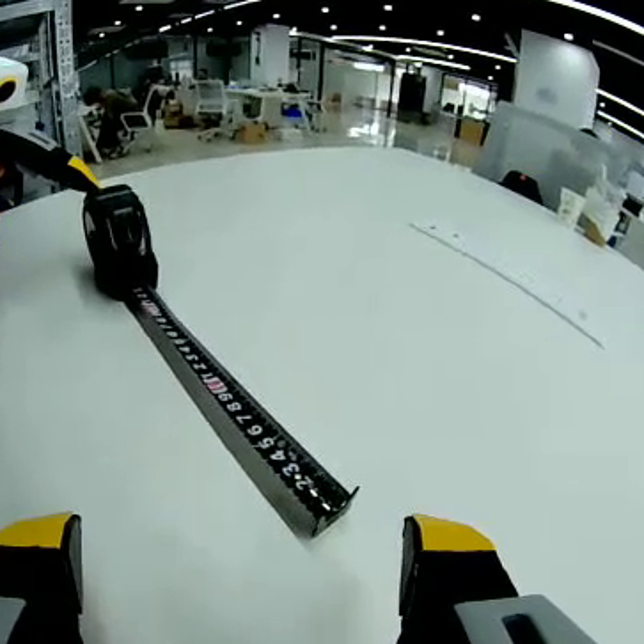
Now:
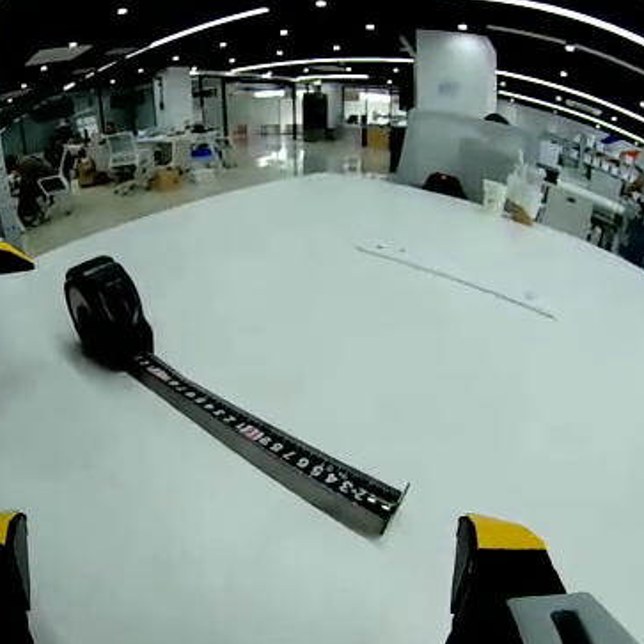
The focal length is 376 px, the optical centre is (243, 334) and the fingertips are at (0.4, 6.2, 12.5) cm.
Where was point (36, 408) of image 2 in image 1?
[31, 320]
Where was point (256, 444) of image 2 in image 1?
[215, 398]
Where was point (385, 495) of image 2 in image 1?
[331, 492]
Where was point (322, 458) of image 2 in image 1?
[276, 430]
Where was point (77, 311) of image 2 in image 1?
[89, 234]
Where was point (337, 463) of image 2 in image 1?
[291, 440]
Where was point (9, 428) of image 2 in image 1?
[2, 334]
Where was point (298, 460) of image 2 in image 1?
[251, 426]
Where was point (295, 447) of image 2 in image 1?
[253, 411]
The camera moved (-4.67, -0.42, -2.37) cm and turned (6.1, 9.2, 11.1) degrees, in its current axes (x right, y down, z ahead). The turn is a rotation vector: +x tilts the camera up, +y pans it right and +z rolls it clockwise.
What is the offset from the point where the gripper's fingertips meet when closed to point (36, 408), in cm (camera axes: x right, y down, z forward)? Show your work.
In image 1: (31, 320)
Lens distortion: noticeable, but triangulation still works here
With the camera's turn undone = (31, 320) rotated by (-6.1, -9.2, -11.1) degrees = (-54, 413)
Parallax in x = -54 - 36 = -90 px
Pixels from centre = -54 - 243 = -297 px
Depth = (focal length * move right - pixels from centre * move ahead) / parallax = (376 * (-4.67) - (-297) * (-2.37)) / (-90) = (-1755.92 - 703.89) / (-90) = -2459.81 / (-90) = 27.3 cm
Right of the camera ~ -17.1 cm
Down from the camera ~ 6.1 cm
Offset = (right, down, depth) - fingertips = (-17.1, 6.1, 27.3) - (0.4, 6.2, 12.5) = (-17.5, -0.1, 14.8) cm
Would closing now pinch that exact spot? no
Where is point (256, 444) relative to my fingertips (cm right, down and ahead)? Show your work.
In image 1: (215, 398)
Lens distortion: small
With the camera's turn undone = (215, 398) rotated by (-6.1, -9.2, -11.1) degrees = (169, 452)
Parallax in x = 169 - 256 = -87 px
Pixels from centre = 169 - 243 = -74 px
Depth = (focal length * move right - pixels from centre * move ahead) / parallax = (376 * (-4.67) - (-74) * (-2.37)) / (-87) = (-1755.92 - 175.38) / (-87) = -1931.3 / (-87) = 22.2 cm
Right of the camera ~ 0.8 cm
Down from the camera ~ 6.7 cm
Offset = (right, down, depth) - fingertips = (0.8, 6.7, 22.2) - (0.4, 6.2, 12.5) = (0.4, 0.5, 9.7) cm
Would closing now pinch that exact spot? no
